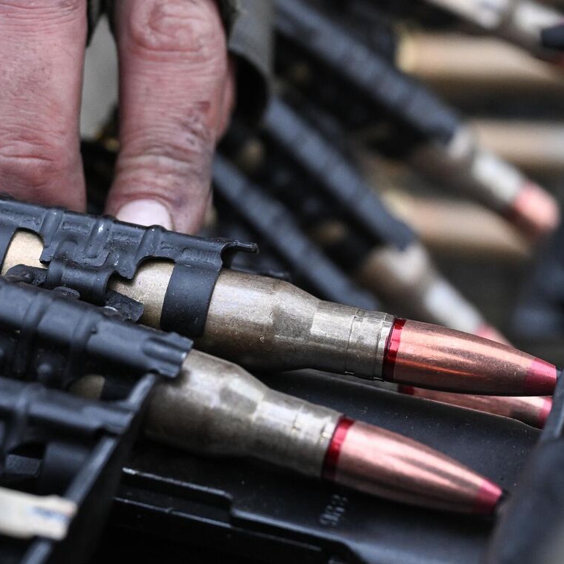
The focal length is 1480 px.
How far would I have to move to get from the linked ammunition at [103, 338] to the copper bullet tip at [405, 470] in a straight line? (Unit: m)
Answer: 0.063 metres
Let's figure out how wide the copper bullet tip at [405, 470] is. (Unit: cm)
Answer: About 1.2 centimetres.
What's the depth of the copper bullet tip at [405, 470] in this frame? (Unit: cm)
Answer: Roughly 27.9 centimetres.
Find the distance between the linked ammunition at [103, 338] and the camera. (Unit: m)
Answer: Its depth is about 0.285 metres.
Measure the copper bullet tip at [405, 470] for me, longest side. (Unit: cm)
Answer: I'd put the copper bullet tip at [405, 470] at 3.3 centimetres.
